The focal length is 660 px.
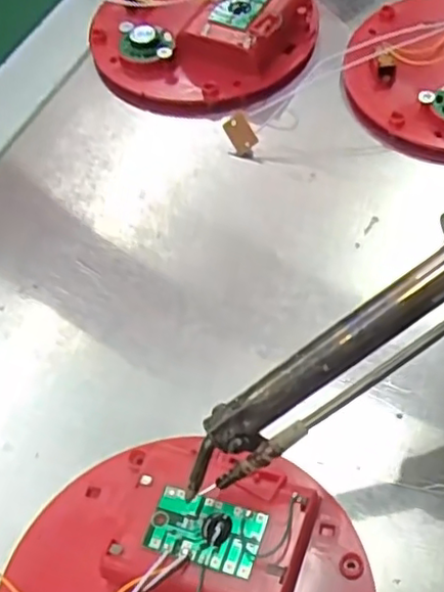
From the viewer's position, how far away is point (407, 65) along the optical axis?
13.24 inches

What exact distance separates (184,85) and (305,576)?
0.851 feet

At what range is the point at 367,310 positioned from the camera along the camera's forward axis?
0.570 feet

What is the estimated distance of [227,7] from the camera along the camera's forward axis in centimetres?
36.8

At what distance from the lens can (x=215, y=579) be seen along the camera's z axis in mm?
195

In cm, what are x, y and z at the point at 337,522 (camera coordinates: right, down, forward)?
(3.9, 7.8, 21.5)

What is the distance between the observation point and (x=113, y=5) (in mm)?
397

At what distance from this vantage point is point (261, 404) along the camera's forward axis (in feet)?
0.58

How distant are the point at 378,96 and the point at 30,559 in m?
0.26

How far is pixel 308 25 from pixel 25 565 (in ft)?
0.98

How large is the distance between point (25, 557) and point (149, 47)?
262 mm

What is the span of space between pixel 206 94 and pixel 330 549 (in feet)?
0.78

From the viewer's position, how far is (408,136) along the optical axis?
32.2 centimetres

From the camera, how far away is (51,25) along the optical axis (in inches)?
16.44

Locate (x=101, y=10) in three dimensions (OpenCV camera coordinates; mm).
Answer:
(-63, -154, 400)

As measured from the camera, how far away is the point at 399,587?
331 mm

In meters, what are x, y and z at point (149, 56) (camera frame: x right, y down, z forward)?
(-0.035, -0.120, 0.367)

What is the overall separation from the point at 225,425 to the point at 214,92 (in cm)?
22.1
